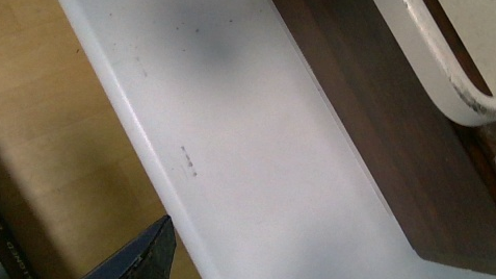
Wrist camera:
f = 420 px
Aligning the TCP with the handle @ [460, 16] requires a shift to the right.
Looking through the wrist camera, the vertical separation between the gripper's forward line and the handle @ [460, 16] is 0.03 m up.
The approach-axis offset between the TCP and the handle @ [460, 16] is 0.08 m.
